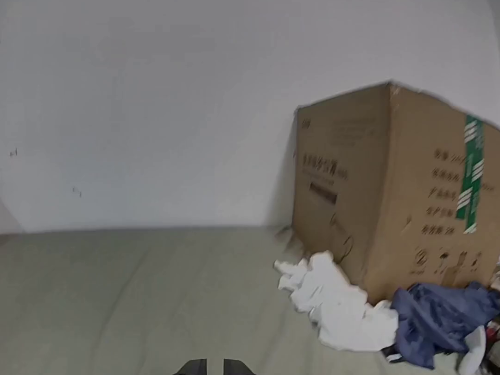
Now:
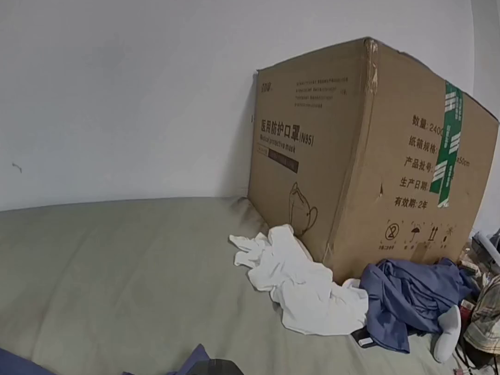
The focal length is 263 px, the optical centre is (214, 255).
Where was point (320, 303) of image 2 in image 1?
[354, 322]
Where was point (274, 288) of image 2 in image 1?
[313, 309]
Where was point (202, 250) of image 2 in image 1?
[248, 275]
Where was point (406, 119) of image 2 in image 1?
[429, 153]
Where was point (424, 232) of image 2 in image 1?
[452, 257]
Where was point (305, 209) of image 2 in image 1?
[342, 238]
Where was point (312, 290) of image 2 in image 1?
[347, 310]
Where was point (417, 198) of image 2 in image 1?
[444, 225]
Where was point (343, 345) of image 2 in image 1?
[372, 360]
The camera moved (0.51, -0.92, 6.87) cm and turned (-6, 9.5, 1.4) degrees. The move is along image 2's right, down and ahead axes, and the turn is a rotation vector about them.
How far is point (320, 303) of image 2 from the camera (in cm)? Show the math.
In image 1: (354, 322)
Lens distortion: too large to triangulate
Depth ≈ 43.0 cm
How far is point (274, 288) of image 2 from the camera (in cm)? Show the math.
In image 1: (313, 309)
Lens distortion: too large to triangulate
Depth ≈ 49.9 cm
